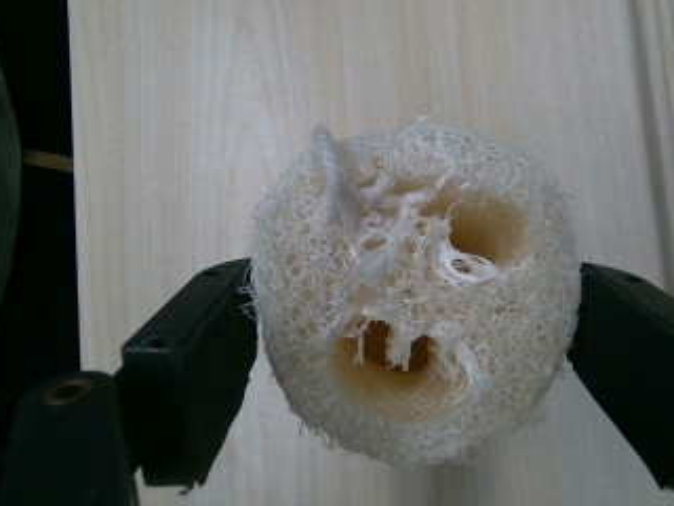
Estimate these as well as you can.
Query: Which has the larger depth value, the spot at (508, 66) or the spot at (508, 304)?
Result: the spot at (508, 66)
Query: How far away does the spot at (354, 235) sit from the point where this was shot?
Result: roughly 78 millimetres
Query: Find the pale round loofah sponge. Give the pixel, then the depth in mm.
Result: (411, 317), 80 millimetres
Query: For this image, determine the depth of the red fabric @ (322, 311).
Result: I can't tell, because I don't see any red fabric.
